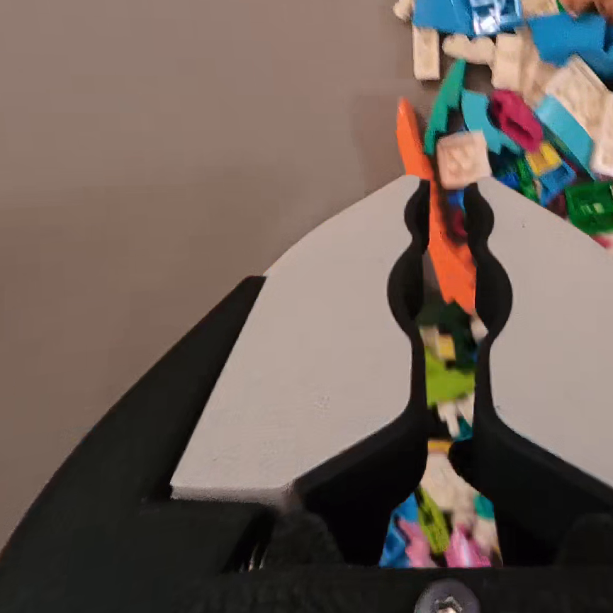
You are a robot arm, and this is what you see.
Query: Find the distance between point (188, 402) and the camera. Answer in meters.
Result: 0.083
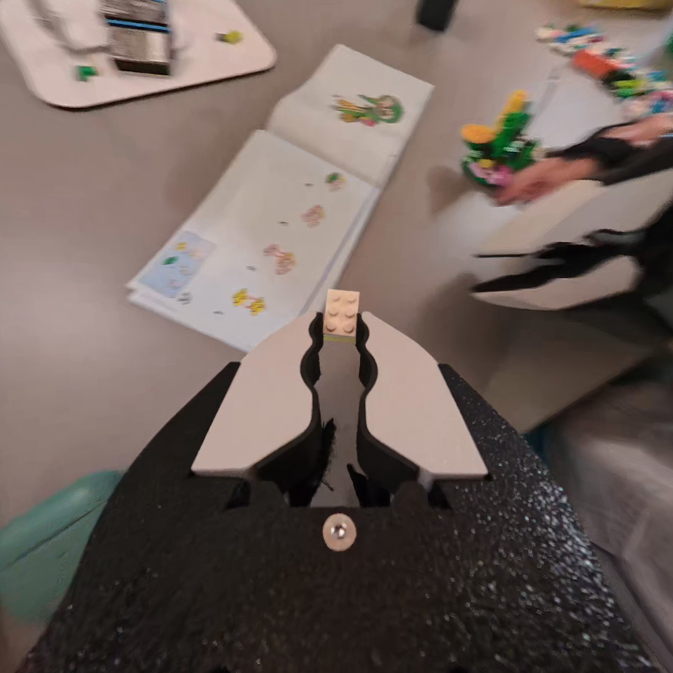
Query: Find the distance between point (2, 468) and the camera. Answer in meters.
Result: 0.157
